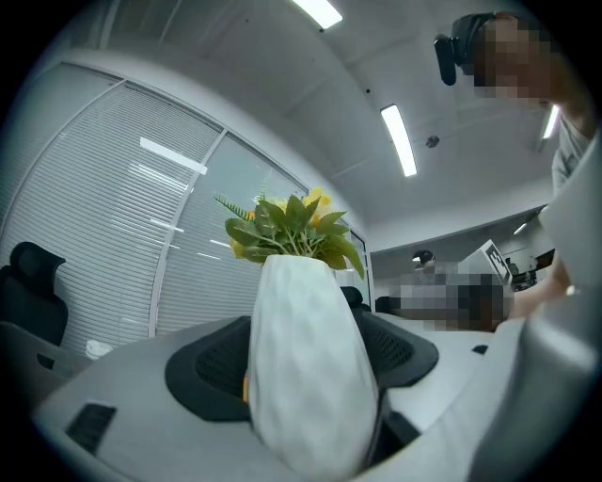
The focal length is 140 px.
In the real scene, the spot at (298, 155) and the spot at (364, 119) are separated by 4 feet, point to point.
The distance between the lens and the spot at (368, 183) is 9 feet.
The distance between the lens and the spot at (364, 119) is 5 feet.
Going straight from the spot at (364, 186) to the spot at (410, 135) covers 5 feet.
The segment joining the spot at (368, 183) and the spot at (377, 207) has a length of 2 feet.
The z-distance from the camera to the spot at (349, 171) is 8 feet.
